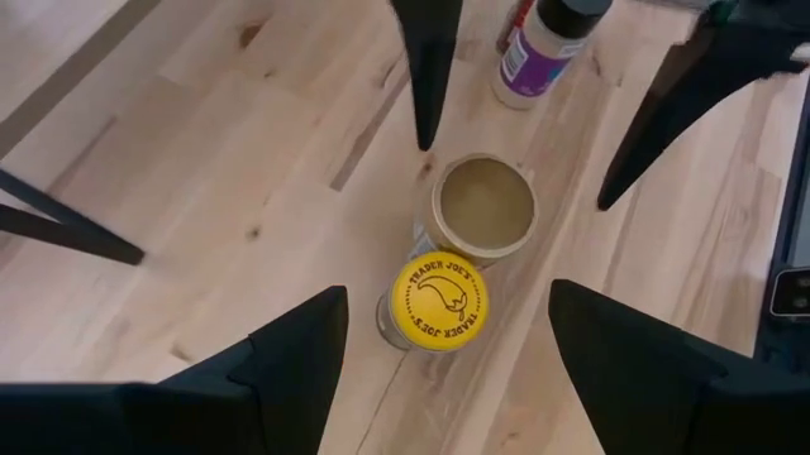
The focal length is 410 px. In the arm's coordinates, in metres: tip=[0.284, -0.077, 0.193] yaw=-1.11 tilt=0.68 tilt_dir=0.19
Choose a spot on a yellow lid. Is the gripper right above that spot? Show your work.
Yellow lid: at (439, 298)
Spot straight below the gripper: (364, 337)
Gap right in the picture: about 0.024 m
Gap up in the picture: about 0.014 m
Picture right, in the arm's axes = (cos(yaw), sin(yaw)) = (cos(-1.11), sin(-1.11)) = (0.445, -0.896)
Picture up, in the arm's axes = (-sin(yaw), cos(yaw)) = (0.896, 0.445)
Move = gap right * picture right + gap up * picture up = 0.024 * (0.445, -0.896) + 0.014 * (0.896, 0.445) = (0.023, -0.015) m
Target = tip + move = (0.284, -0.077) + (0.023, -0.015) = (0.307, -0.092) m
Length of the move = sqrt(0.023^2 + (-0.015)^2) = 0.027 m
Lined up (within 0.02 m)? 0.027 >= 0.02, so no
